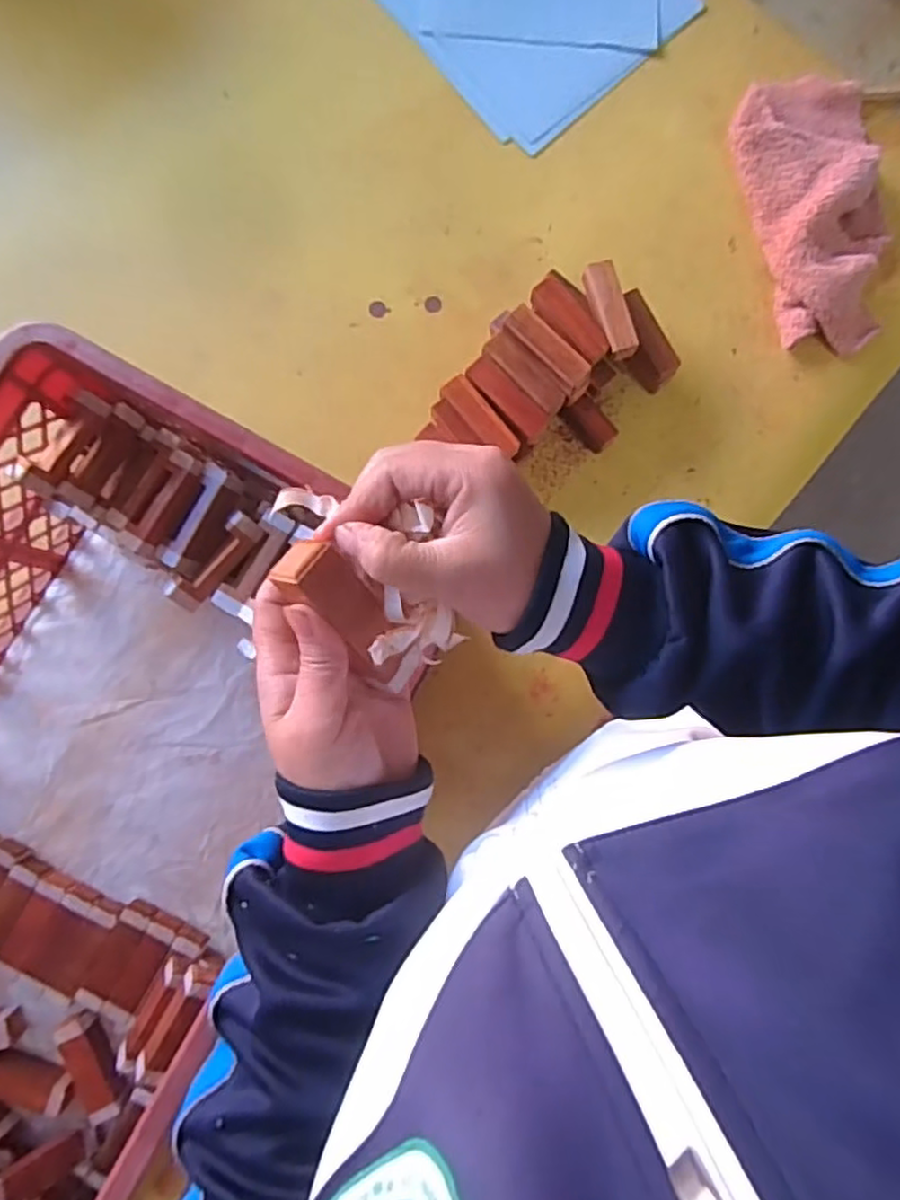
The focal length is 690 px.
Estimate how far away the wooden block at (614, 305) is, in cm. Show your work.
Edges: (592, 263), (628, 358)
True size ≈ 8.4 cm
Size in the image = √((628 − 592)² + (358 − 263)²) = 102 px
Distance from the camera = focal length × true size / size in the image = 690 × 8.4 / 102 = 56.8 cm
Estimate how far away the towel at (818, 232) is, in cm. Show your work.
Edges: (786, 80), (857, 351)
True size ≈ 25.5 cm
Size in the image = √((857 − 786)² + (351 − 80)²) = 280 px
Distance from the camera = focal length × true size / size in the image = 690 × 25.5 / 280 = 62.8 cm
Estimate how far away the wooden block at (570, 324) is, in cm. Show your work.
Edges: (537, 283), (608, 352)
True size ≈ 8.1 cm
Size in the image = √((608 − 537)² + (352 − 283)²) = 99 px
Distance from the camera = focal length × true size / size in the image = 690 × 8.1 / 99 = 56.5 cm
